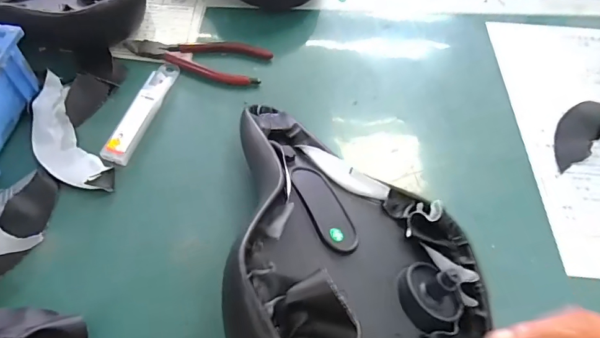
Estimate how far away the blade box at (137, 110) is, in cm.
41.2
